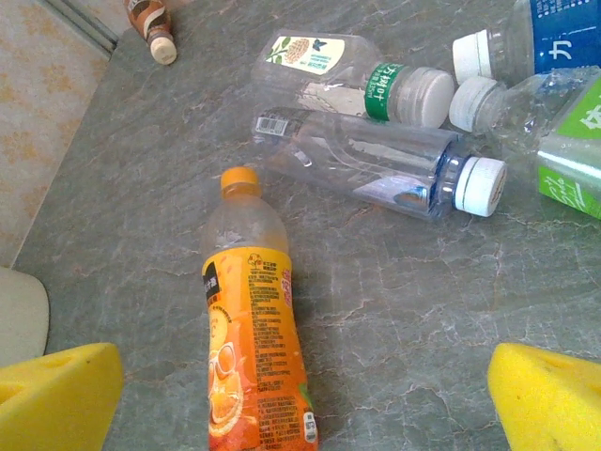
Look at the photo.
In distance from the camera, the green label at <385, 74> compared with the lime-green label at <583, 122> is farther.
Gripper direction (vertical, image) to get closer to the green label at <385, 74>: up.
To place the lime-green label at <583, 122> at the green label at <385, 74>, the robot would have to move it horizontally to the left in the image.
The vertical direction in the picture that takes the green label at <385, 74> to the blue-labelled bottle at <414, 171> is down.
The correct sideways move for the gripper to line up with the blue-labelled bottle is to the right.
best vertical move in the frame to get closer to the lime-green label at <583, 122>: up
